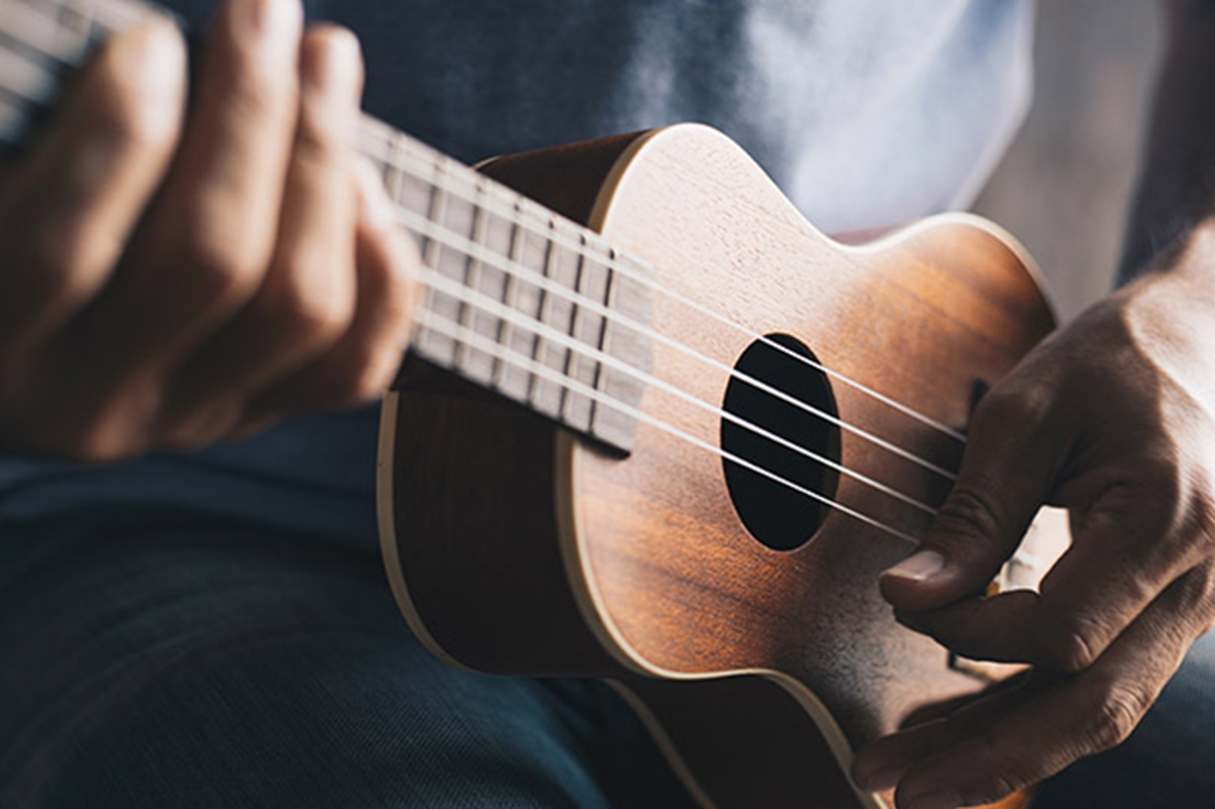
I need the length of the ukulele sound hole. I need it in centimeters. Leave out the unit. 5.5
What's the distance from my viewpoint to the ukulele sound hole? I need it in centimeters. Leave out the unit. 42.8
